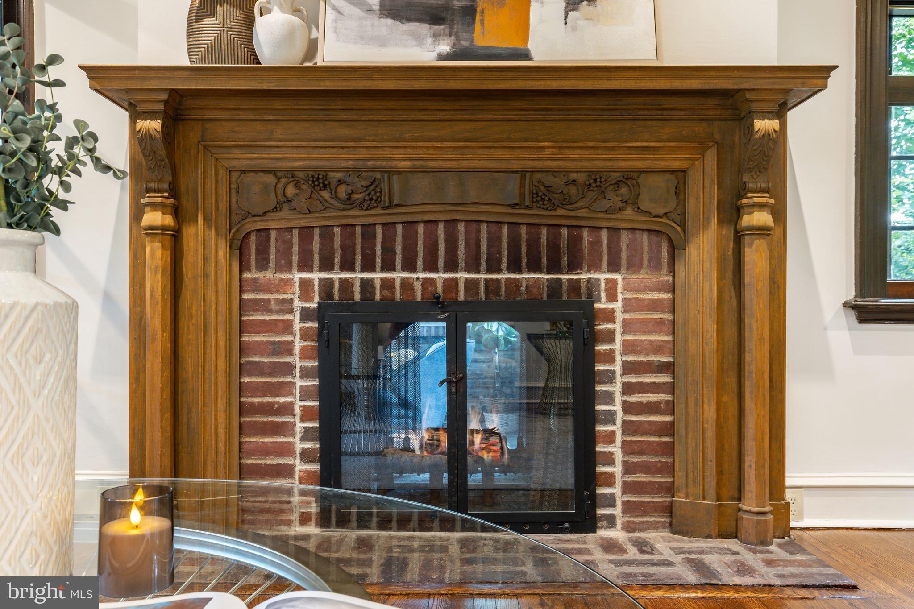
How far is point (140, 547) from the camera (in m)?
0.808
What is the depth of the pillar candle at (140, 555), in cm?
85.0
